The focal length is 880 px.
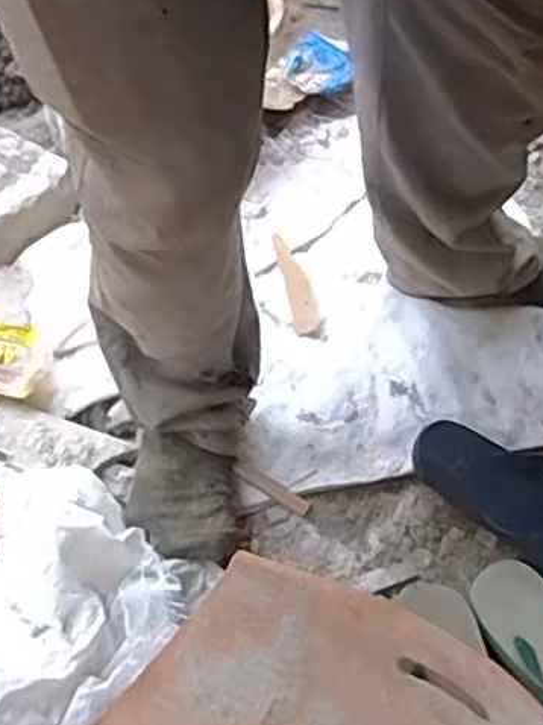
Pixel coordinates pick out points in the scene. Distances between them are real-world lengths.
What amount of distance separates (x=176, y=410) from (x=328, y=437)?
17.4 cm

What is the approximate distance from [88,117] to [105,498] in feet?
1.42

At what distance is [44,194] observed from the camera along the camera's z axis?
116.0cm

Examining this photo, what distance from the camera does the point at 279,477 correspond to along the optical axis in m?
0.90

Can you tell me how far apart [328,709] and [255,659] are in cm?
7.5

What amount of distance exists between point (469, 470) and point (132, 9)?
559mm

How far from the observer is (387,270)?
1048 mm

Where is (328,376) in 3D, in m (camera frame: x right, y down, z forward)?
(0.065, 0.015, 0.971)

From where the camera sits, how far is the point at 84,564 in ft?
2.61

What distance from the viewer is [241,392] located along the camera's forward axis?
859 mm

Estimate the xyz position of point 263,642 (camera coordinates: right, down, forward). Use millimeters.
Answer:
(-5, 240, 767)

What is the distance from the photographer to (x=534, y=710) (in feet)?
2.05

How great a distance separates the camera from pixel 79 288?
1068 mm

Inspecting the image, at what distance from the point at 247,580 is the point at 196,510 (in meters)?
0.10

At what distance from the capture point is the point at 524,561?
838mm

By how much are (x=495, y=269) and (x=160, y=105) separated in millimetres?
542

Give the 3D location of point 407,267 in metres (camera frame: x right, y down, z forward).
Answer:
(0.157, -0.110, 0.991)

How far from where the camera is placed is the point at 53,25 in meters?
0.48
